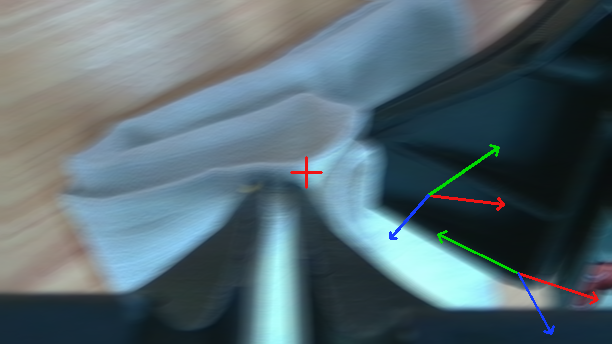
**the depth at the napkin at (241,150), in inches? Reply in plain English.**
It's 6.3 inches away.

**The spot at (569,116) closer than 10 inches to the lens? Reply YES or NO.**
YES

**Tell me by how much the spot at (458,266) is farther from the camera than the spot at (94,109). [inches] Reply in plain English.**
About 4.5 inches.

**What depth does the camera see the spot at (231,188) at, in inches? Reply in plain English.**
Somewhere near 5.9 inches.

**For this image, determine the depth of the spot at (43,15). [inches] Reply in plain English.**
Roughly 5.4 inches.

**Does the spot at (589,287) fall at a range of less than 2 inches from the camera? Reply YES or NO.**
NO

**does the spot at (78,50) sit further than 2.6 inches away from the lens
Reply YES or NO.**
YES

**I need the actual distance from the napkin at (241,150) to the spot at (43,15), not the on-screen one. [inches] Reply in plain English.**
Straight line: 2.5 inches.

